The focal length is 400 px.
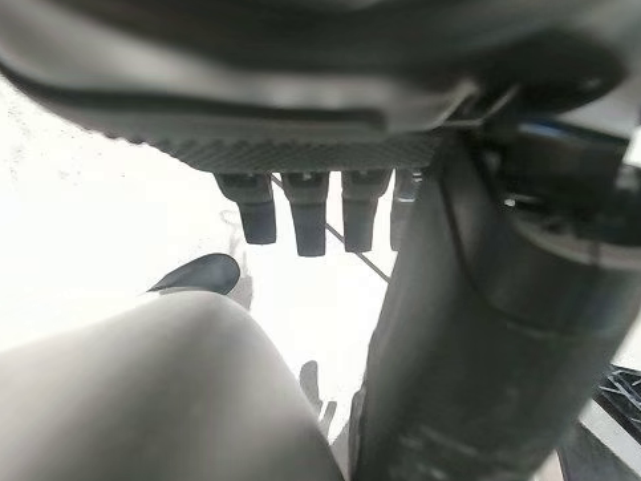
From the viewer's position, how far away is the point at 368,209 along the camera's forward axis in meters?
0.14

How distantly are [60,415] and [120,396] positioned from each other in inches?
0.51

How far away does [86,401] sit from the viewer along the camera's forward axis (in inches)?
4.12

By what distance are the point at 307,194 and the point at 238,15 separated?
3.66 inches

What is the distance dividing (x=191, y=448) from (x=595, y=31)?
0.10 m

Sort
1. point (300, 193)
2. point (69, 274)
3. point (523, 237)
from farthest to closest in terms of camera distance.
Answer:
1. point (69, 274)
2. point (300, 193)
3. point (523, 237)

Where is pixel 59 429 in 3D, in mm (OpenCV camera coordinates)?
(-61, 44, 96)

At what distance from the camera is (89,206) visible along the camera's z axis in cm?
59.9

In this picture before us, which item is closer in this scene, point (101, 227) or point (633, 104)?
point (633, 104)

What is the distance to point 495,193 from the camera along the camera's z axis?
1.79 inches

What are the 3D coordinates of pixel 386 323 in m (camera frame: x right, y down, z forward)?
(0.011, 0.014, 0.063)

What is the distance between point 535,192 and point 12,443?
11.7 centimetres

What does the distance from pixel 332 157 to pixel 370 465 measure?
0.06 metres

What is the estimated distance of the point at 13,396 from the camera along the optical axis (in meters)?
0.11

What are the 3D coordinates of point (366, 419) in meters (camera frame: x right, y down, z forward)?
(0.008, 0.033, 0.070)

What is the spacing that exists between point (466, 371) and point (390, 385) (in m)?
0.01

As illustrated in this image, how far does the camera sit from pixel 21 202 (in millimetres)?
558

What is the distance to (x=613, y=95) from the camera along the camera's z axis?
0.158 ft

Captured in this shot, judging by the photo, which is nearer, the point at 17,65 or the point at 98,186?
the point at 17,65

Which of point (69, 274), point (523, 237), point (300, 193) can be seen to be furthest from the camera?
point (69, 274)

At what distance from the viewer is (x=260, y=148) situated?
0.08 m

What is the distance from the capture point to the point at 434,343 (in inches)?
2.04

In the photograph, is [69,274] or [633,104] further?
[69,274]
